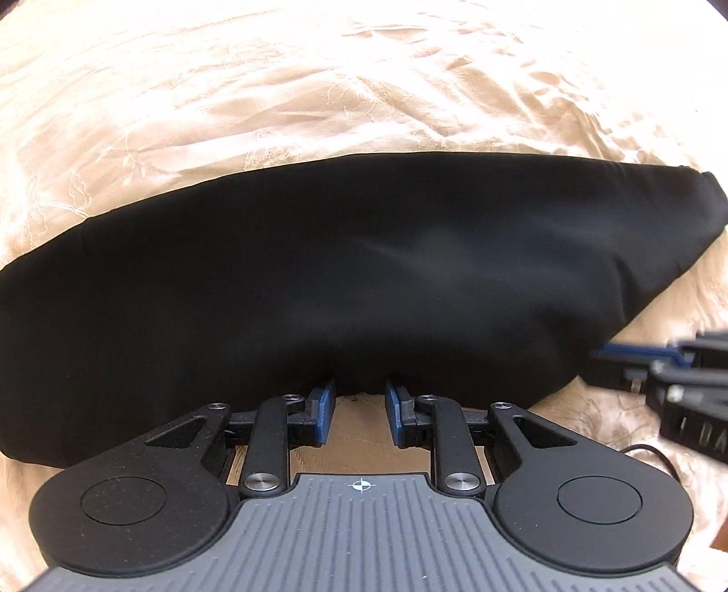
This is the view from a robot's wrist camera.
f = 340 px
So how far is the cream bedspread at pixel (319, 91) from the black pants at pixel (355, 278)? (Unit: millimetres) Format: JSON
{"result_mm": 162}
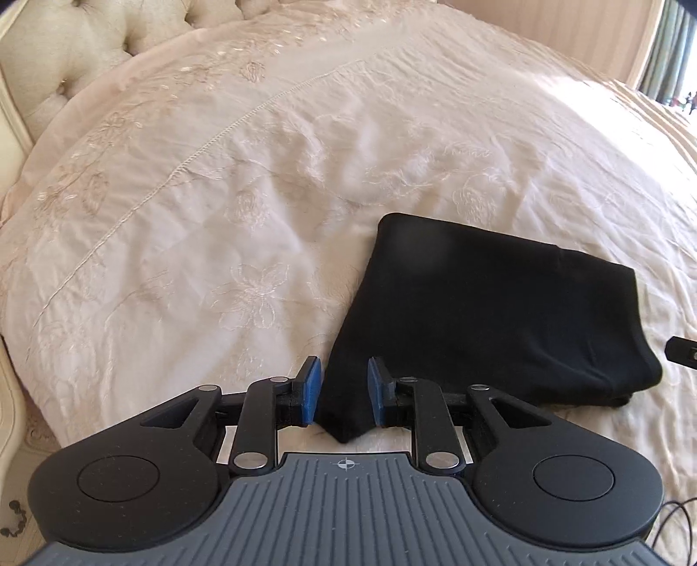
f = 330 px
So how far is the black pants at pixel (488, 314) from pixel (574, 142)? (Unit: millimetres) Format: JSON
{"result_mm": 467}
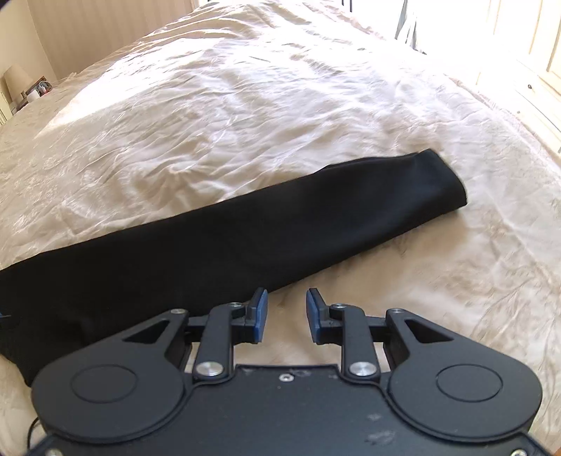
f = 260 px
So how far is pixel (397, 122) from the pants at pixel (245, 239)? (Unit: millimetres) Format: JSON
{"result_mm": 292}
